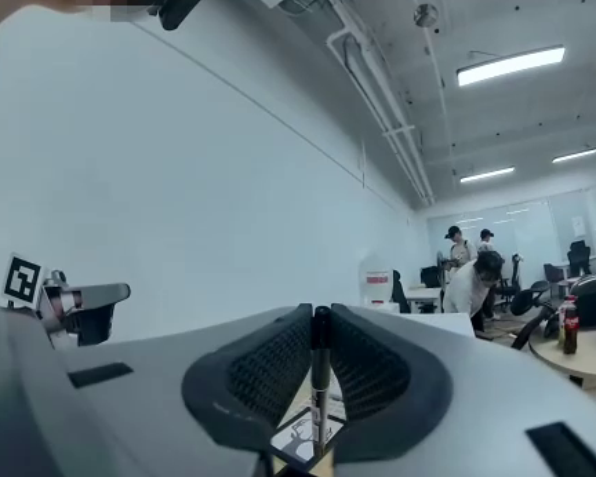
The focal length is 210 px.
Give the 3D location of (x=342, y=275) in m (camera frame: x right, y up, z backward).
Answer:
(0.371, -0.313, -1.737)

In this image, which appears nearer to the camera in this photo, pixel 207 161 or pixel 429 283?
pixel 207 161

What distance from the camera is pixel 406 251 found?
377.4cm

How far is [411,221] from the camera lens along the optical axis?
15.139 feet

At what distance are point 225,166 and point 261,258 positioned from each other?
1.606 feet

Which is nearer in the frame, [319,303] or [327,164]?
[319,303]

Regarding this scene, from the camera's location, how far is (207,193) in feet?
2.819

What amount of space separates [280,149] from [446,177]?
208.84 inches

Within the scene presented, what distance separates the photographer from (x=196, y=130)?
0.802m

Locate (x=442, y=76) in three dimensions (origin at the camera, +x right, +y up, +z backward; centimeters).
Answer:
(205.3, 226.5, -199.3)

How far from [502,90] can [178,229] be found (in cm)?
450.1

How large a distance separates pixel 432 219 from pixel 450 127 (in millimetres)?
2535

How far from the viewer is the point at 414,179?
339.3 centimetres

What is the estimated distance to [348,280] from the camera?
1.799 metres

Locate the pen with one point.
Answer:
(318,379)

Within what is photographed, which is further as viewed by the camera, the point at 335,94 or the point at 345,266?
the point at 335,94

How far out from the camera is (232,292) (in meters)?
0.935

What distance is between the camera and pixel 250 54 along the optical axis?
1059mm
